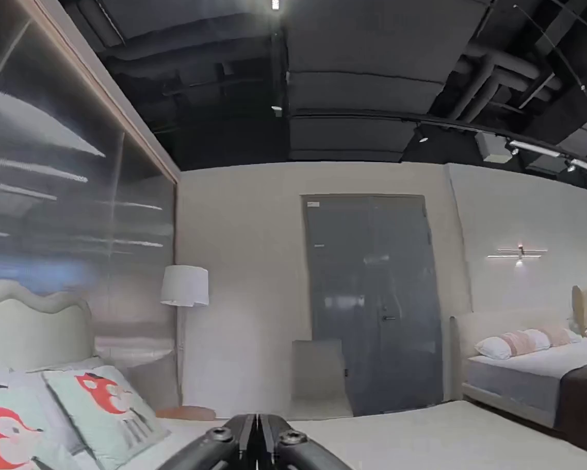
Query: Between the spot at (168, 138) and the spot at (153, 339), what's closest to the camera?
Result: the spot at (153, 339)
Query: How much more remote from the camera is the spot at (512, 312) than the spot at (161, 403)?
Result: 72 cm
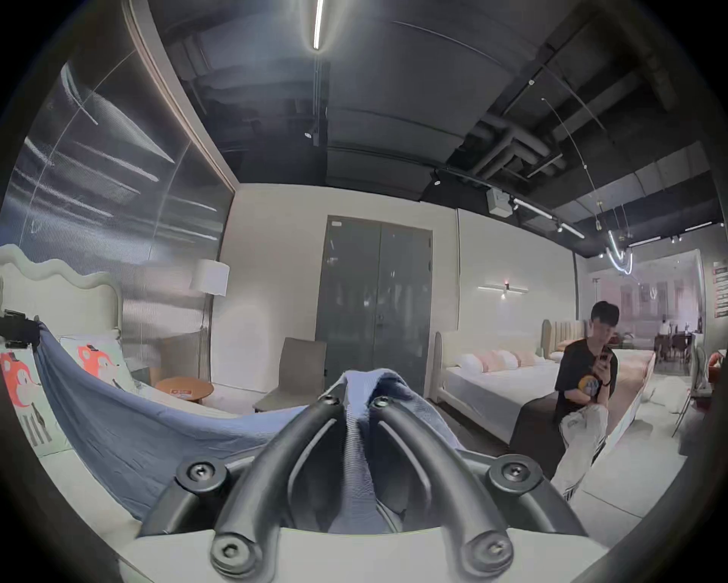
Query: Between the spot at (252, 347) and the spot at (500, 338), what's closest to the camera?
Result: the spot at (252, 347)
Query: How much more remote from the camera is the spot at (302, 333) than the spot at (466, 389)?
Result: 53 cm
